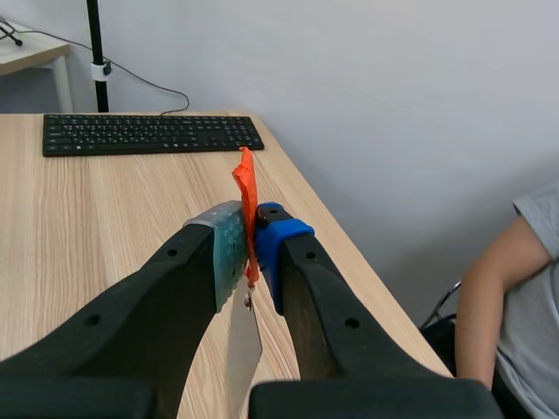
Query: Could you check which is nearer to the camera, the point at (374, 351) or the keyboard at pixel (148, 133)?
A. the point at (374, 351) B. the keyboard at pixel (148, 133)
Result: A
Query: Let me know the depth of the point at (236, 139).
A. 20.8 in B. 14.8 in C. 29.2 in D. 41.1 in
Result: C
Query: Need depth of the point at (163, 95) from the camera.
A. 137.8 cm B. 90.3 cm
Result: B
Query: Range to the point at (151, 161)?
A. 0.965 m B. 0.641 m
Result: B
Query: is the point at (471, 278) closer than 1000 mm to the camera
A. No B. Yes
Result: B
